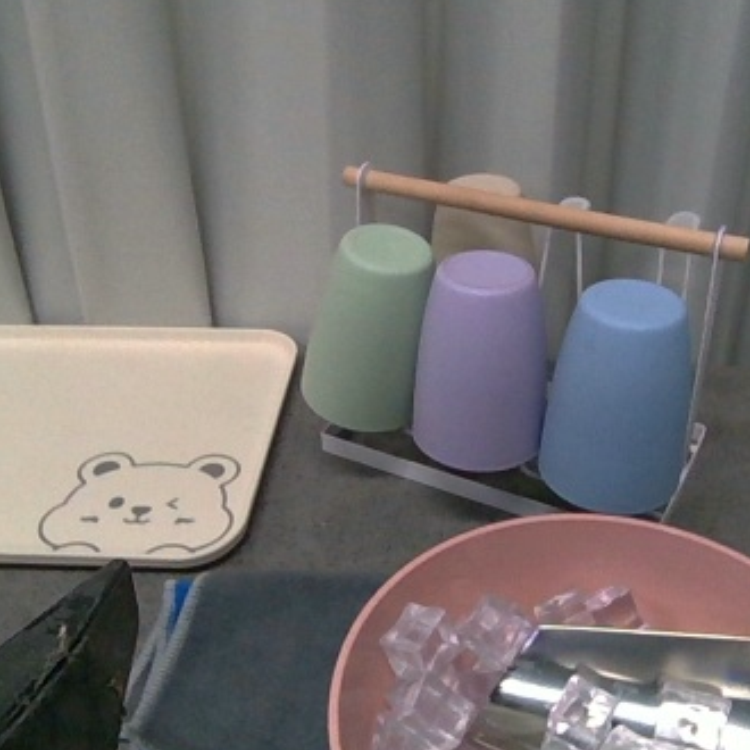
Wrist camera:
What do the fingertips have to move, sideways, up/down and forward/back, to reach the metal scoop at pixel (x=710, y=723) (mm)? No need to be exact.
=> right by 96 mm, down by 195 mm, forward by 140 mm
